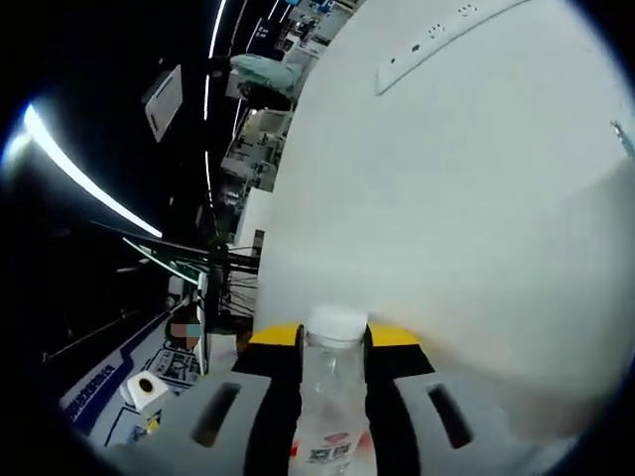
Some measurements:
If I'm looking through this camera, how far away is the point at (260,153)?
about 4.44 m
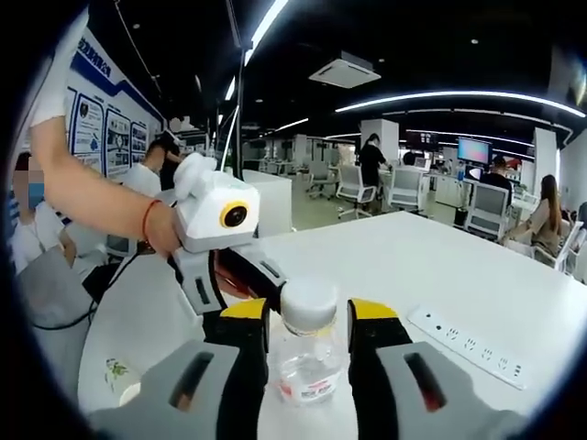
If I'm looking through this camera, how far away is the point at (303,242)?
about 0.56 m
